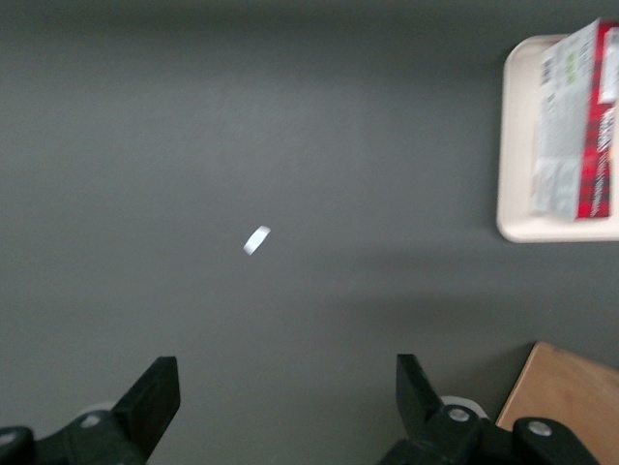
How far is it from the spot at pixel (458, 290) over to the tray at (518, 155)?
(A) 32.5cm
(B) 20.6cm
B
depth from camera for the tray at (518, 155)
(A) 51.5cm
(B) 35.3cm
A
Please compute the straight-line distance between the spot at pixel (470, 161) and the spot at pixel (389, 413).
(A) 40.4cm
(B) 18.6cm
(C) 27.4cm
A
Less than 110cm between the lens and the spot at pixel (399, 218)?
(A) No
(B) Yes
B
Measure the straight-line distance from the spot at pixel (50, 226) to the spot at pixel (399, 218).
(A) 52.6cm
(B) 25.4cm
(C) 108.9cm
A
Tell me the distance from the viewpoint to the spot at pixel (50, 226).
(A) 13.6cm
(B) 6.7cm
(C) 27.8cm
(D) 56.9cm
D
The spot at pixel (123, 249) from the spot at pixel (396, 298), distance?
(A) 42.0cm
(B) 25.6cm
A
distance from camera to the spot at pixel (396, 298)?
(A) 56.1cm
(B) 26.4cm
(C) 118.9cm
A
